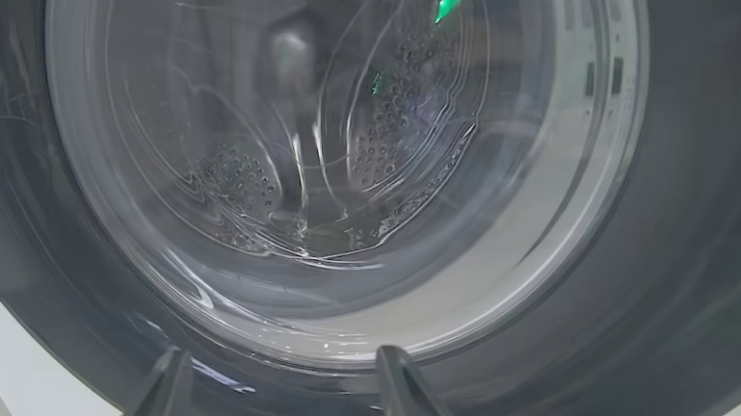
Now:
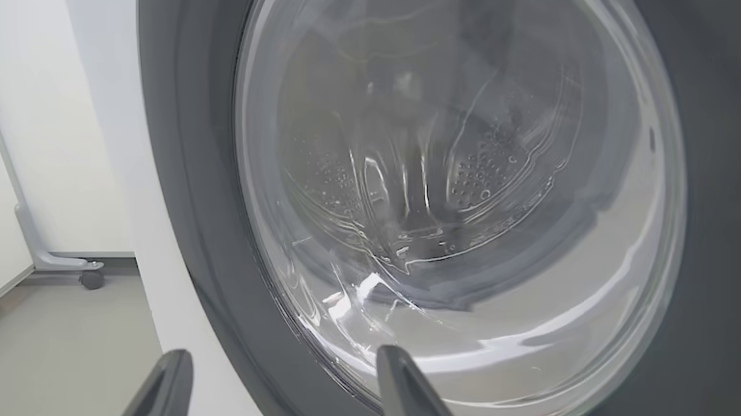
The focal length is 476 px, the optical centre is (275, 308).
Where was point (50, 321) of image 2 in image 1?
out of view
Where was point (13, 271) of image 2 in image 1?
out of view
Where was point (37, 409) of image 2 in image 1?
out of view
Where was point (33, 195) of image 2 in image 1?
out of view
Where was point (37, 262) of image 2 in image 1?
out of view
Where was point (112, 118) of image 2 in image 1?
out of view
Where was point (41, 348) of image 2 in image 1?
out of view
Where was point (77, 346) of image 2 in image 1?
out of view
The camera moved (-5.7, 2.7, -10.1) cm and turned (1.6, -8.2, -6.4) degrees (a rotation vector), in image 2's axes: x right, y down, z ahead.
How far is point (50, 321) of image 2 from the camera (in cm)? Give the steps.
Match in image 1: out of view, so can't triangulate
Depth ≈ 116.9 cm
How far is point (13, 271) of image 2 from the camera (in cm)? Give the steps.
Match in image 1: out of view, so can't triangulate
Depth ≈ 123.1 cm
